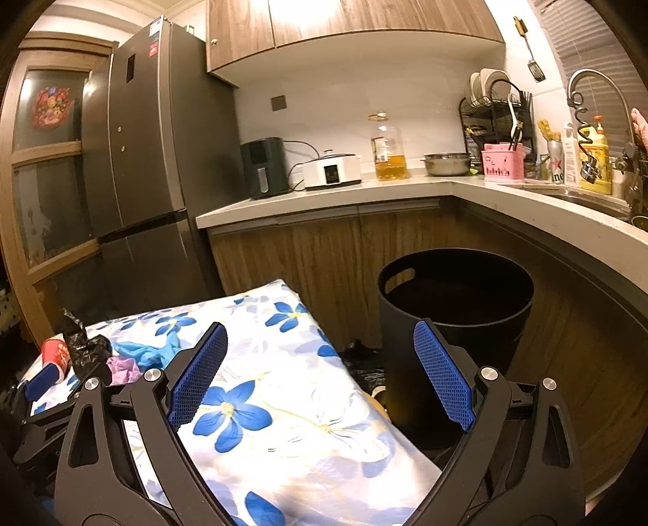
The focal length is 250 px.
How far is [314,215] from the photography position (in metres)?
0.860

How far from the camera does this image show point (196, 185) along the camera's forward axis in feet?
3.017

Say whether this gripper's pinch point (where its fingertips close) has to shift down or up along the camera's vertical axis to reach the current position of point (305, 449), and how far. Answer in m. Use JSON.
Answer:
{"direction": "down", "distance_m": 0.140}

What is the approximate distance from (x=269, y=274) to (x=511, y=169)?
3.156 feet

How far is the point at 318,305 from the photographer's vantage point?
3.211ft

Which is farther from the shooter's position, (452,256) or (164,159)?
(164,159)

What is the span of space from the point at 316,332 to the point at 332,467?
0.752ft

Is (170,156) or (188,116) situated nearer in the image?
(170,156)

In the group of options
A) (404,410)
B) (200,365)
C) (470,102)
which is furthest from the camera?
(470,102)

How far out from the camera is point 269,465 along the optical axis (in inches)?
6.19

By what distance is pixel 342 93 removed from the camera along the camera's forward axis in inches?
45.54

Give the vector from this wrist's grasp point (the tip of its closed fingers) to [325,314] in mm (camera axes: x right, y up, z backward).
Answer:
(18, -196, -859)

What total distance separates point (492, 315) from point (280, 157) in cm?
114.0

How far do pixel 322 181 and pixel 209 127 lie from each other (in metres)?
0.627

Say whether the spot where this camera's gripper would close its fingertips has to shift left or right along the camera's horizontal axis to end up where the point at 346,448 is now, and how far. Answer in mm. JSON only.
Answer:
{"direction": "right", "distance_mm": 22}

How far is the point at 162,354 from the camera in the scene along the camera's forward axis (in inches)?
10.49

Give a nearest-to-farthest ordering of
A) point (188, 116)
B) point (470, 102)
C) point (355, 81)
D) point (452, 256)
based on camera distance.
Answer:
point (452, 256) < point (188, 116) < point (470, 102) < point (355, 81)

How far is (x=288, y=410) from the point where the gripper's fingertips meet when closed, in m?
0.163

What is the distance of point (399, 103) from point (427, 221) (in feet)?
2.628

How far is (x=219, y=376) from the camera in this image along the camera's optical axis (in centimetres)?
27.5

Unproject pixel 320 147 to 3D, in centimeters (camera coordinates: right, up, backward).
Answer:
(0.0, 61.3, -127.4)

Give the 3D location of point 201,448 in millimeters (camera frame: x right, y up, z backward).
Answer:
(-120, -192, -170)

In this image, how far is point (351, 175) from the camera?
1.050 metres

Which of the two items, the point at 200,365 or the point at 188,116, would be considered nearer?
the point at 200,365

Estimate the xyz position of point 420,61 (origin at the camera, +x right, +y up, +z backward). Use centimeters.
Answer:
(57.9, 113.6, -100.1)

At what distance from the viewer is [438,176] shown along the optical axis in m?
1.054

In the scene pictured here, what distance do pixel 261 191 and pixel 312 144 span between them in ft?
1.395
